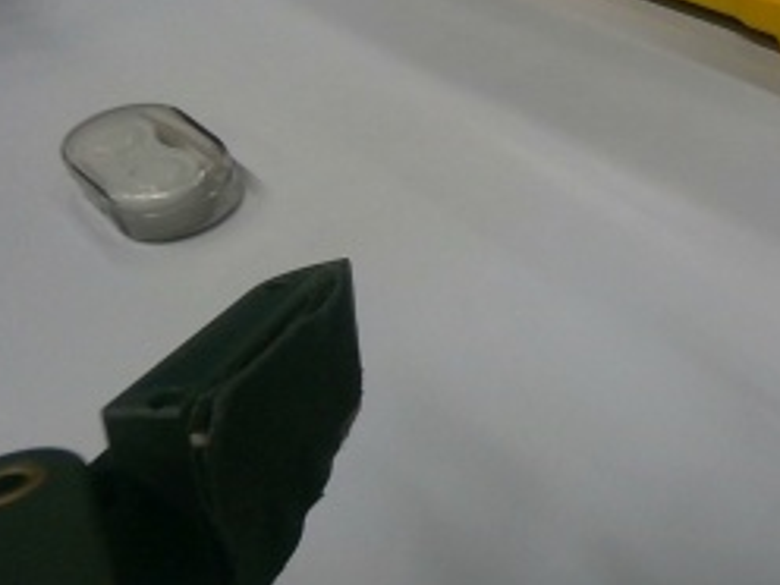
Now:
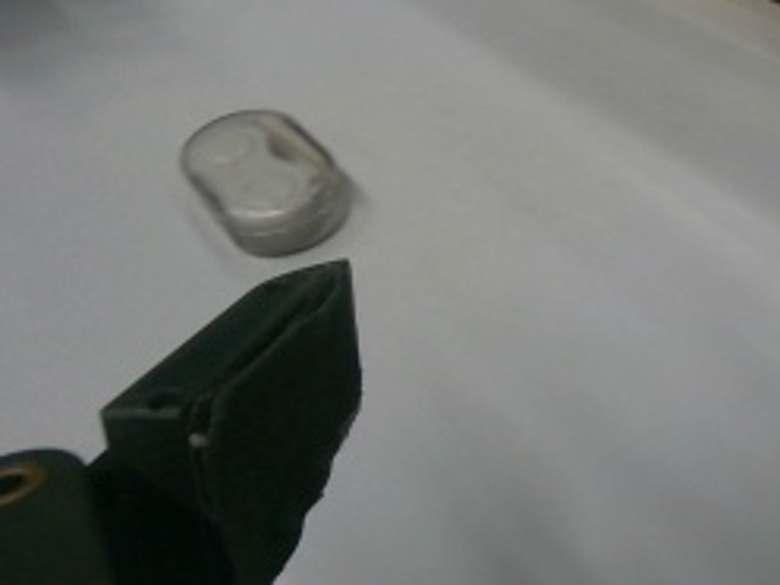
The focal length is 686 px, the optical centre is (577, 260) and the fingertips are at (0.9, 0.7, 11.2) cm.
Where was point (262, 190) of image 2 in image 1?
[148, 175]
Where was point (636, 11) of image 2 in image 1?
[530, 15]
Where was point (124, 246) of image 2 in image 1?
out of view
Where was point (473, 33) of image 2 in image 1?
[369, 36]
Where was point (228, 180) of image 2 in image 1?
[111, 168]
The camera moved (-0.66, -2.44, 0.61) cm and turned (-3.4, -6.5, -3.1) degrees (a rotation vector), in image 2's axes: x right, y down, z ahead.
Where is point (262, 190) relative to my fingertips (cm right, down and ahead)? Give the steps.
In image 1: (148, 175)
Lens distortion: small
Without the rotation = (148, 175) rotated by (3.4, 6.5, 3.1) degrees = (252, 120)
Disparity in y = 120 - 190 = -70 px
Pixels from centre = 120 - 260 = -140 px
Depth = (focal length × move down - pixels from centre × move ahead) / disparity = (686 × (-2.44) - (-140) × 0.61) / (-70) = (-1673.84 - (-85.4)) / (-70) = -1588.44 / (-70) = 22.7 cm
Right of the camera = (x - centre x) × depth / focal length = (262 - 577) × 22.7 / 686 = -10.4 cm
Down from the camera = (y - centre y) × depth / focal length = (190 - 260) × 22.7 / 686 = -2.3 cm
From the fingertips = (right, down, depth) - fingertips = (-10.4, -2.3, 22.7) - (0.9, 0.7, 11.2) = (-11.3, -3.0, 11.5) cm
Would closing now pinch that exact spot? no
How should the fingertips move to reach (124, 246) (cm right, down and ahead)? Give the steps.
In image 1: out of view, so can't triangulate
Depth ≈ 23.0 cm
Right of the camera = (x - centre x) × depth / focal length = (124 - 577) × 23.0 / 686 = -15.2 cm
Down from the camera = (y - centre y) × depth / focal length = (246 - 260) × 23.0 / 686 = -0.5 cm
From the fingertips = (right, down, depth) - fingertips = (-15.2, -0.5, 23.0) - (0.9, 0.7, 11.2) = (-16.1, -1.2, 11.8) cm
Would closing now pinch that exact spot? no
